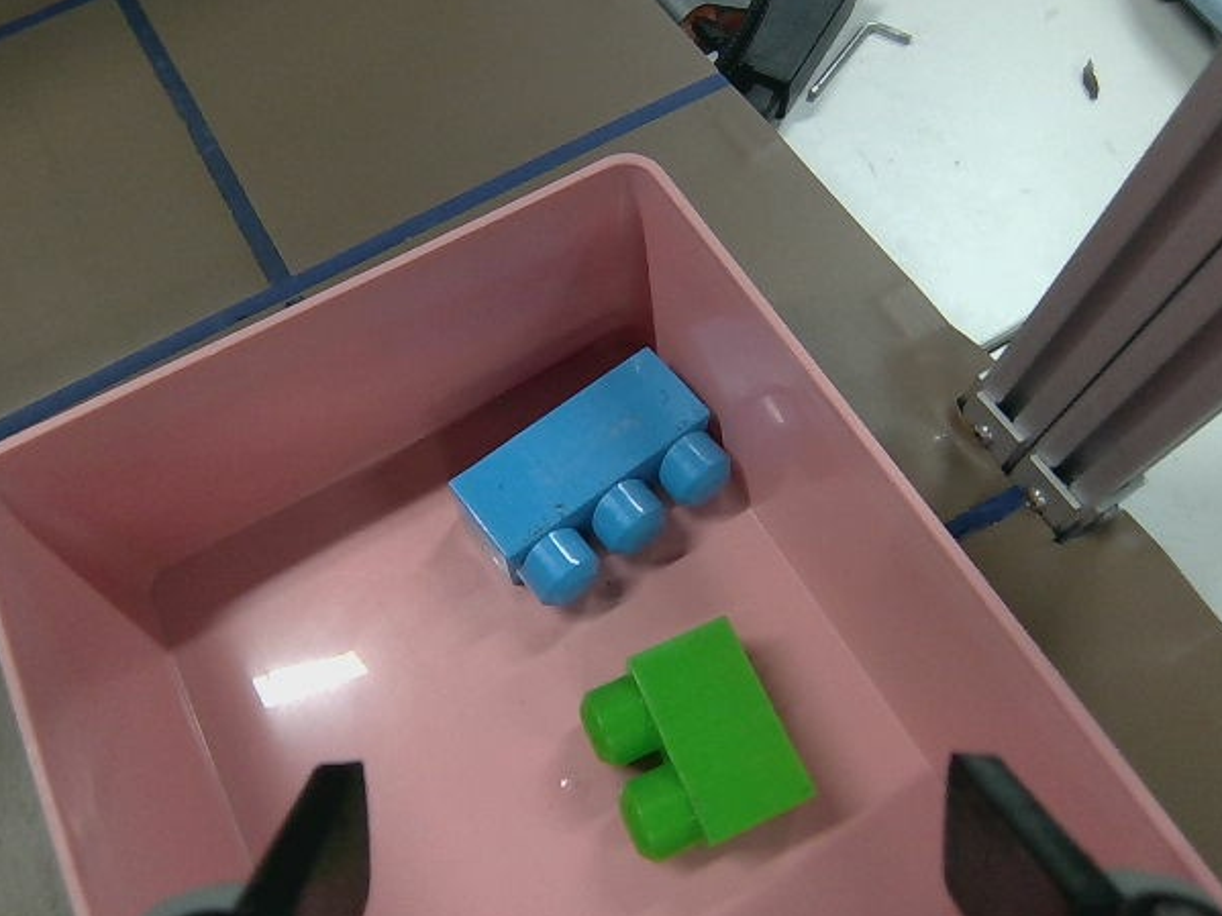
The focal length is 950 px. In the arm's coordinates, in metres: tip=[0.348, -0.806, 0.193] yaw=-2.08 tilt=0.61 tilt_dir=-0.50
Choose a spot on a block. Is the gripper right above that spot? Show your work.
Block: pixel (688, 713)
Where the gripper would land: (632, 868)
Gap right in the picture ≈ 0.020 m
Gap up in the picture ≈ 0.043 m
Picture right, in the arm's axes = (cos(yaw), sin(yaw)) = (cos(-2.08), sin(-2.08)) = (-0.487, -0.873)
Picture up, in the arm's axes = (-sin(yaw), cos(yaw)) = (0.873, -0.487)
Move = gap right · picture right + gap up · picture up = 0.020 · (-0.487, -0.873) + 0.043 · (0.873, -0.487) = (0.028, -0.038) m
Goal = tip + move = (0.348, -0.806) + (0.028, -0.038) = (0.376, -0.844) m
Distance to move = √(0.028² + (-0.038)²) = 0.047 m
Lined up (within 0.02 m)? 0.047 ≥ 0.02, so no
